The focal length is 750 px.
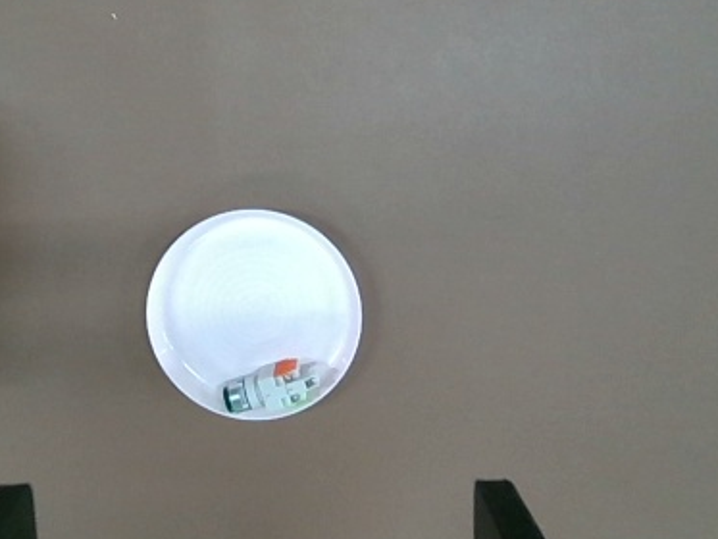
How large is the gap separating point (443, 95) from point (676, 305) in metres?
0.269

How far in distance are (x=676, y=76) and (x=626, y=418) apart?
0.972 ft

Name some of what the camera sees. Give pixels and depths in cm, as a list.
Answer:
- white plate (245, 280): 64.2 cm

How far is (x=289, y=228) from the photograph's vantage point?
24.73 inches

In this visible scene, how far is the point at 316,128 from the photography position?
2.054 feet

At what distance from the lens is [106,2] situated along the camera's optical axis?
603 mm

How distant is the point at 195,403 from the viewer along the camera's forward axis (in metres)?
0.648

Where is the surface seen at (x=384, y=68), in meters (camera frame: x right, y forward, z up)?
(0.021, 0.618, 0.169)

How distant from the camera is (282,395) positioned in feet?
2.070

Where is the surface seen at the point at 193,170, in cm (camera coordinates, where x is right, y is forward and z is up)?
(-14.3, 63.1, 8.6)

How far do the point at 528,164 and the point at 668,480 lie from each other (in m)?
0.308

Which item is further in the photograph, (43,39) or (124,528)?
(124,528)

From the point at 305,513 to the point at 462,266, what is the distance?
0.873 ft

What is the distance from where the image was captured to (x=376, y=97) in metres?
0.623

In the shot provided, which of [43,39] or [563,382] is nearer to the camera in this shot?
[43,39]

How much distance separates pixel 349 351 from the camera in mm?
652

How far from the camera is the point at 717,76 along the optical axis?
625 mm
